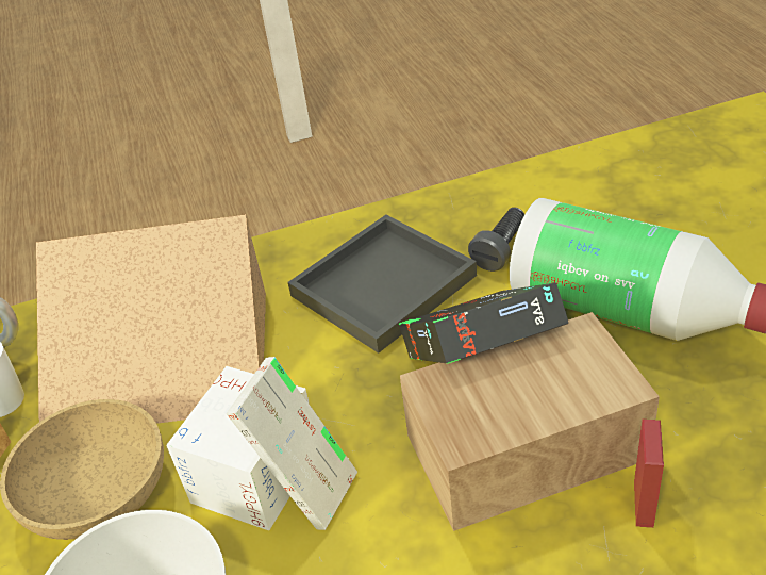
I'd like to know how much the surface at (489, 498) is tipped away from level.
approx. 90°

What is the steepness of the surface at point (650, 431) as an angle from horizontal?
approx. 1°

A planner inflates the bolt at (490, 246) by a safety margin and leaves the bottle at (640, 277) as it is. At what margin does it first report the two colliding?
approx. 1.9 centimeters

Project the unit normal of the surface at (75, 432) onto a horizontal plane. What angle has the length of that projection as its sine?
approx. 55°

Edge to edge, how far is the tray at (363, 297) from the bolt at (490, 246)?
approx. 0.4 centimeters

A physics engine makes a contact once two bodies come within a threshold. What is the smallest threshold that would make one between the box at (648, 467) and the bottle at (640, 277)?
approx. 10.0 centimeters

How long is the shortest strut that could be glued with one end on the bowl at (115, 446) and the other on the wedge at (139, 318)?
approx. 1.5 centimeters

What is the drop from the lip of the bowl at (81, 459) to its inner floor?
approx. 2.4 centimeters

